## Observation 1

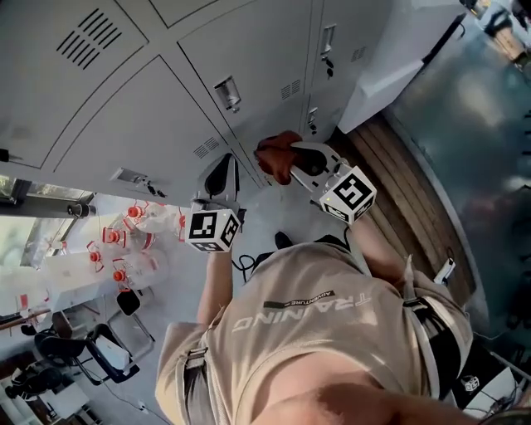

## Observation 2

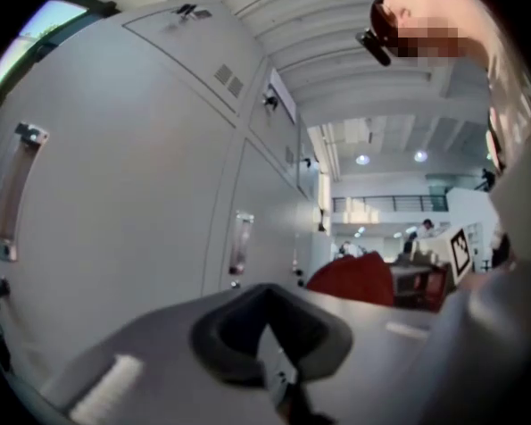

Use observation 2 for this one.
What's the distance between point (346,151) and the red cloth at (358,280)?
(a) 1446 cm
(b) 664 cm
b
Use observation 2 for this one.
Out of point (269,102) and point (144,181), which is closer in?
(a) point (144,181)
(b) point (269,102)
a
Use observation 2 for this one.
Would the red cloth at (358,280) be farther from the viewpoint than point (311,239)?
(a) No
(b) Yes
a
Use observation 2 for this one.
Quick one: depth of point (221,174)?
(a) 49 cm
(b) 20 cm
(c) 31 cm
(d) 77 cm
b
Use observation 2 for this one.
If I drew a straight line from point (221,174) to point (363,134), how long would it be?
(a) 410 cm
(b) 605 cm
b
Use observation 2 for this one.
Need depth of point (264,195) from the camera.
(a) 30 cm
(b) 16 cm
a
